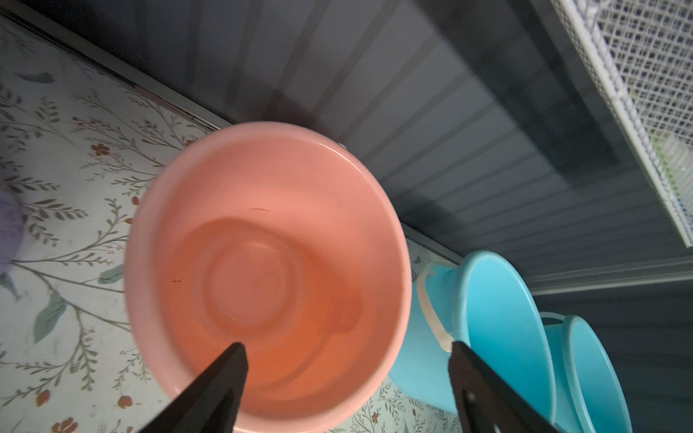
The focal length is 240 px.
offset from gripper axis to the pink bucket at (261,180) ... Left by 9.0cm, up by 0.3cm.
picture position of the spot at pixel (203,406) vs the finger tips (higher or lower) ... Lower.
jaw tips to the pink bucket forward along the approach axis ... 18.4cm.
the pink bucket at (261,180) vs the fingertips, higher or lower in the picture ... Higher.
